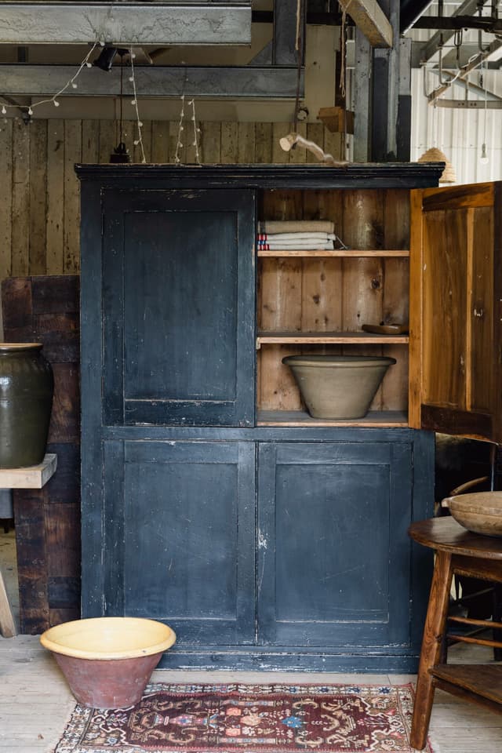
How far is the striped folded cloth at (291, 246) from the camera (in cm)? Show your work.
Edges: (257, 247), (333, 245)
Actual size: about 32.4 cm
Size in the image = sqrt((333 - 257)^2 + (247 - 245)^2) = 76 px
Focal length: about 880 px
Depth = focal length * actual size / size in the image = 880 * 32.4 / 76 = 375.2 cm
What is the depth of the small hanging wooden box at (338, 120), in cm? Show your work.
Edges: (317, 119), (354, 119)
Actual size: about 19.8 cm
Size in the image = 354 - 317 = 37 px
Depth = focal length * actual size / size in the image = 880 * 19.8 / 37 = 470.9 cm
